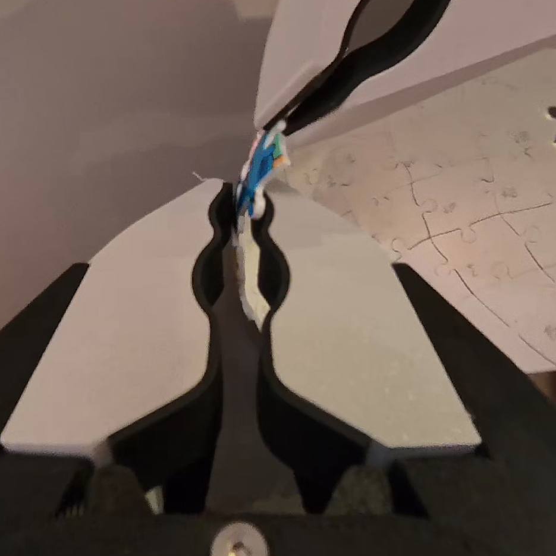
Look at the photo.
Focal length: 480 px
| the spot at pixel column 30, row 124 camera range | 0.150 meters |
| Euclidean distance the spot at pixel column 432, row 295 to the spot at pixel column 30, row 124 | 0.138 meters |
| measured distance the spot at pixel column 144, row 166 to the spot at pixel column 298, row 242 | 0.092 meters |
| depth offset the spot at pixel column 550, row 375 relative to the spot at pixel column 298, row 242 | 0.177 meters |
